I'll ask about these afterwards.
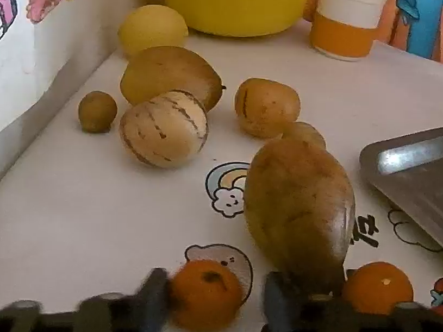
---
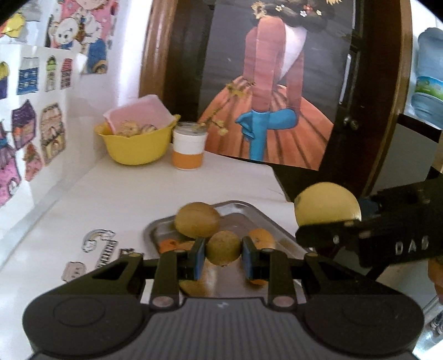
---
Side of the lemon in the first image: left.
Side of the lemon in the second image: right.
